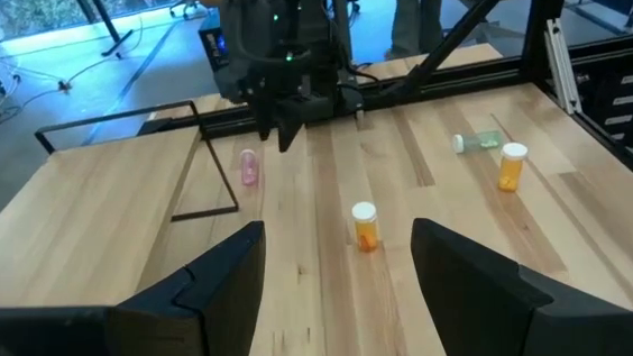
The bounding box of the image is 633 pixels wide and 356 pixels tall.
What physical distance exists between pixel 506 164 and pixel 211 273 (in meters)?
0.461

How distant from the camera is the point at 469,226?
1.456ft

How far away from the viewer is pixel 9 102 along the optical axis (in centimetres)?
322.6

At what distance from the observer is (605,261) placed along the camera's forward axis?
0.383 metres

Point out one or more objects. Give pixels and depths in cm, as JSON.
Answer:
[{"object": "upright orange bottle", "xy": [365, 225], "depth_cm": 40.9}]

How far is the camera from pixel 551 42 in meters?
0.589

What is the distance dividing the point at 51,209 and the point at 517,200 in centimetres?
53.2

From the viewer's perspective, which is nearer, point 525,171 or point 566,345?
point 566,345

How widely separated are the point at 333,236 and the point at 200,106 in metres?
0.499

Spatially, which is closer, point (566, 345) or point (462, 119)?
point (566, 345)

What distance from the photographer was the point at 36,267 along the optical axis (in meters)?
0.301

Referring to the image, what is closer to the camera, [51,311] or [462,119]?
[51,311]

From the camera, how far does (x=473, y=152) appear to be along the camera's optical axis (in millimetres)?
543

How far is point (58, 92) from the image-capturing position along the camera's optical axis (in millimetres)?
3215

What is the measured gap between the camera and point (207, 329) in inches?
2.38

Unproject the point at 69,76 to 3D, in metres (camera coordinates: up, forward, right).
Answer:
(0.974, 3.384, -2.390)

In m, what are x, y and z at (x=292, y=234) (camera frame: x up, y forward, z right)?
(-0.074, 0.480, -0.032)

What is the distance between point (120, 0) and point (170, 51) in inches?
39.75
